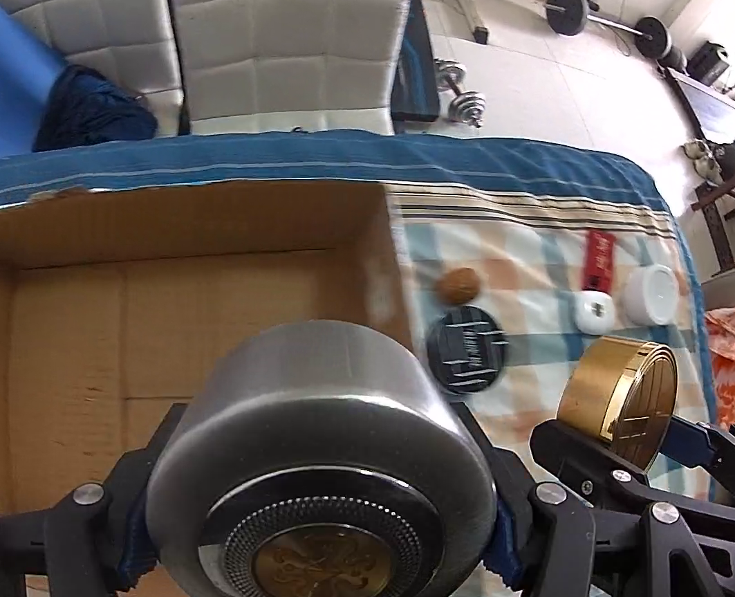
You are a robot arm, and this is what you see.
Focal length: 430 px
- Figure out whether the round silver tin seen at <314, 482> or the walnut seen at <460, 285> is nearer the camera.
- It's the round silver tin.
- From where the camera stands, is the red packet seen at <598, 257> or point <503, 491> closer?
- Closer: point <503, 491>
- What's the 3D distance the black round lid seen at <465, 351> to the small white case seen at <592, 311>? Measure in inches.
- I'd say 6 inches.
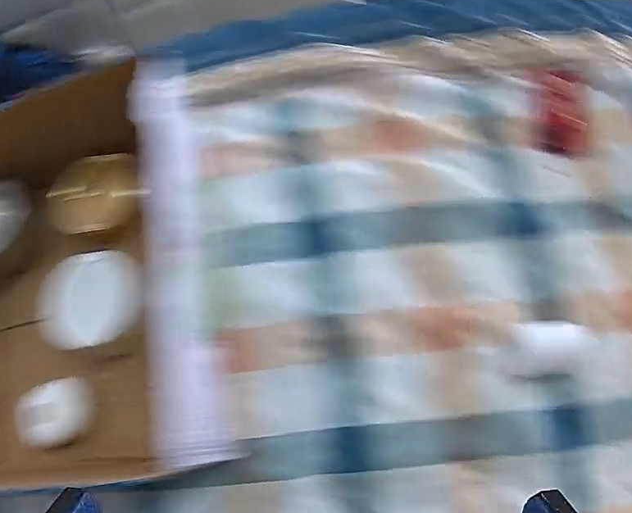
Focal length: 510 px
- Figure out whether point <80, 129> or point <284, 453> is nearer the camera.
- It's point <284, 453>.
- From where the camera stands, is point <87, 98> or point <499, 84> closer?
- Closer: point <87, 98>
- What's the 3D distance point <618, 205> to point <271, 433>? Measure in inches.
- I'd say 12 inches.
